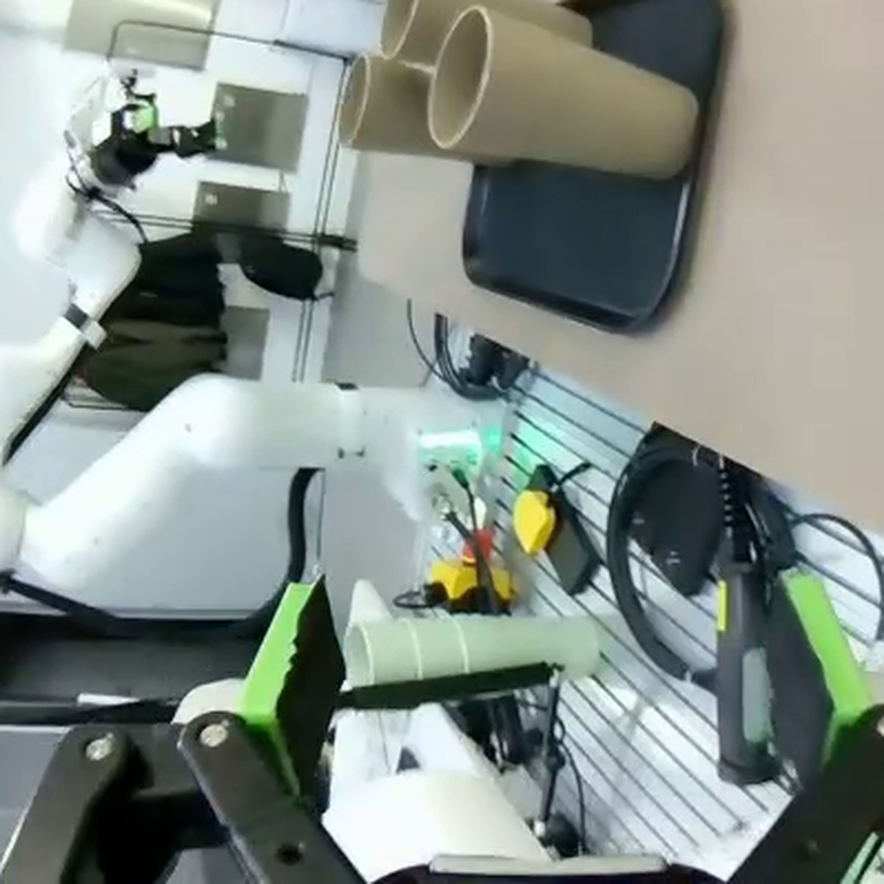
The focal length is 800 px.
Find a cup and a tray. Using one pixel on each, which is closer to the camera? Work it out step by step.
Cup: pixel (517, 91), depth ≈ 42.5 cm
Tray: pixel (581, 242), depth ≈ 61.5 cm
Depths: 42.5 < 61.5
Closer: cup
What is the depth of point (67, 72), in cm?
347.2
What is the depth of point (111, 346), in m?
3.700
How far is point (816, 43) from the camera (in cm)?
41.2
